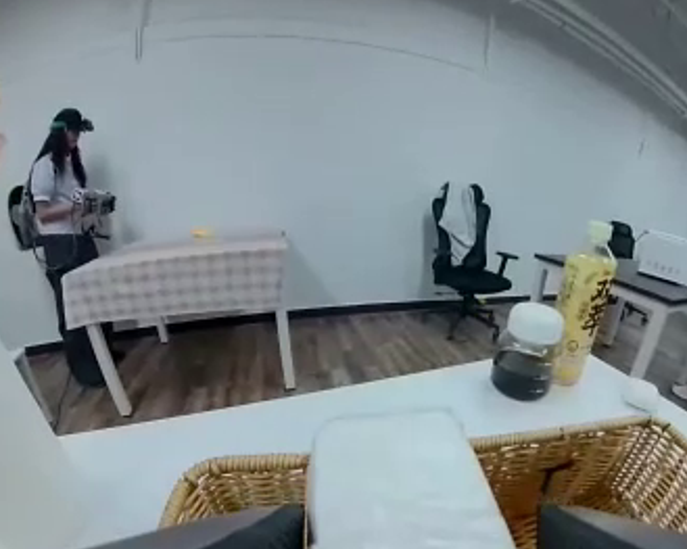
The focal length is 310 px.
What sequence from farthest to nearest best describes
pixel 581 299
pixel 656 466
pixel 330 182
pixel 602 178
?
pixel 602 178 > pixel 330 182 > pixel 581 299 > pixel 656 466

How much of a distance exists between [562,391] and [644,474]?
20.3cm

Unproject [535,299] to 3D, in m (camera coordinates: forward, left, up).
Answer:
(1.597, -1.094, -0.102)

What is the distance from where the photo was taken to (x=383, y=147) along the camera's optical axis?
8.130 ft

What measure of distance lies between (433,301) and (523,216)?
1.241 m

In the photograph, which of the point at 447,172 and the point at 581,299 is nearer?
the point at 581,299

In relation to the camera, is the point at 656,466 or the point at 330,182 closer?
the point at 656,466

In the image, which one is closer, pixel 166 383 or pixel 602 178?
pixel 166 383

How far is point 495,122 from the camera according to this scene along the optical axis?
8.391ft

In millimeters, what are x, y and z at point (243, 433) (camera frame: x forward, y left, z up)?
(288, 106, -150)

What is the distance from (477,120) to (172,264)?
8.245 feet

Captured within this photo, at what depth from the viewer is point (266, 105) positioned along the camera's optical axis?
228.5 centimetres

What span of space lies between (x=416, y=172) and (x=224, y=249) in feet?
5.606

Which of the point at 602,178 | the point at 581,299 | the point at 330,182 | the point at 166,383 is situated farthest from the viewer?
the point at 602,178

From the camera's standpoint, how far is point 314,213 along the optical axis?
2.504 meters

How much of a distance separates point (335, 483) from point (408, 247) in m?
2.674

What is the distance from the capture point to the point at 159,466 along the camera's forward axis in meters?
0.248

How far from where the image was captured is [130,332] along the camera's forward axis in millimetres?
2447

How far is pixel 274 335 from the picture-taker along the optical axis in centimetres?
235.3

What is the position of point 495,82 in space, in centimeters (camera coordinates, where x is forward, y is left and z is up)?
(247.9, -121.2, 176.5)

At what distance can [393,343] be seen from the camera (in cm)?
214.3

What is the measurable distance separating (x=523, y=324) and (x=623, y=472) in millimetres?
191

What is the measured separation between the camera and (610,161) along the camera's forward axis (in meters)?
2.808
